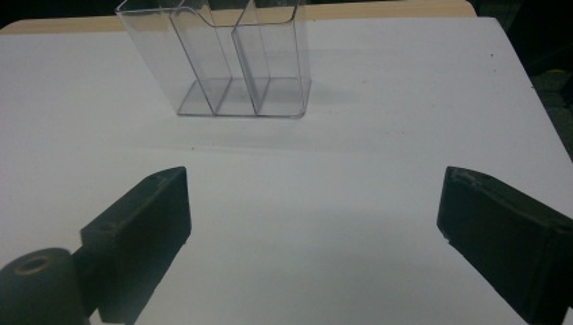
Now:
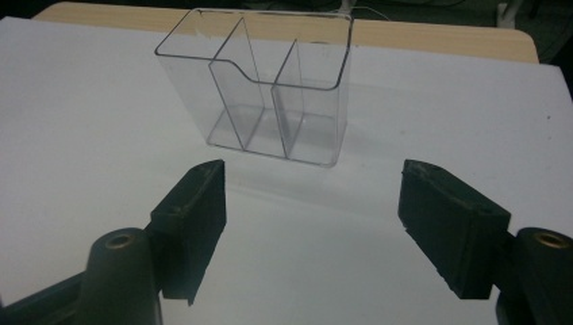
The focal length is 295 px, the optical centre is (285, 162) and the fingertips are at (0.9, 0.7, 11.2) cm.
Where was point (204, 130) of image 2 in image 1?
[175, 103]
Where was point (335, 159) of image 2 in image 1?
[304, 110]
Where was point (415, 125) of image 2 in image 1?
[375, 74]
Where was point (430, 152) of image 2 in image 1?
[391, 94]
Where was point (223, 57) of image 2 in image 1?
[182, 8]
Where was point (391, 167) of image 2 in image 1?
[359, 111]
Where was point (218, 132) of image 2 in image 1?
[189, 103]
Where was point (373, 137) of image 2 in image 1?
[338, 89]
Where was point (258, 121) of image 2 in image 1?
[227, 88]
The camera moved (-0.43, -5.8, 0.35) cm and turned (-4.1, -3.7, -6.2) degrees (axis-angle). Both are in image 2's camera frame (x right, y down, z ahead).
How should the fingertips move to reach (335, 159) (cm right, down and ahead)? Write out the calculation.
In image 1: (304, 110)
Lens distortion: small
Corrected for the turn = (304, 110) rotated by (4.1, 3.7, 6.2) degrees = (330, 91)
Parallax in y = 91 - 159 = -68 px
Pixels from centre = 91 - 162 = -71 px
Depth = (focal length × move down - pixels from centre × move ahead) / parallax = (295 × (-5.8) - (-71) × 0.35) / (-68) = (-1711 - (-24.85)) / (-68) = -1686.15 / (-68) = 24.8 cm
Right of the camera = (x - centre x) × depth / focal length = (335 - 285) × 24.8 / 295 = 4.2 cm
Down from the camera = (y - centre y) × depth / focal length = (159 - 162) × 24.8 / 295 = -0.3 cm
From the fingertips = (right, down, depth) - fingertips = (4.2, -0.3, 24.8) - (0.9, 0.7, 11.2) = (3.3, -1.0, 13.6) cm
Would closing now pinch that exact spot? no
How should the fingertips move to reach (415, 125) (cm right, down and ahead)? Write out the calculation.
In image 1: (375, 74)
Lens distortion: small
Corrected for the turn = (375, 74) rotated by (4.1, 3.7, 6.2) degrees = (409, 60)
Parallax in y = 60 - 125 = -65 px
Pixels from centre = 60 - 162 = -102 px
Depth = (focal length × move down - pixels from centre × move ahead) / parallax = (295 × (-5.8) - (-102) × 0.35) / (-65) = (-1711 - (-35.7)) / (-65) = -1675.3 / (-65) = 25.8 cm
Right of the camera = (x - centre x) × depth / focal length = (415 - 285) × 25.8 / 295 = 11.4 cm
Down from the camera = (y - centre y) × depth / focal length = (125 - 162) × 25.8 / 295 = -3.2 cm
From the fingertips = (right, down, depth) - fingertips = (11.4, -3.2, 25.8) - (0.9, 0.7, 11.2) = (10.5, -3.9, 14.6) cm
Would closing now pinch that exact spot? no
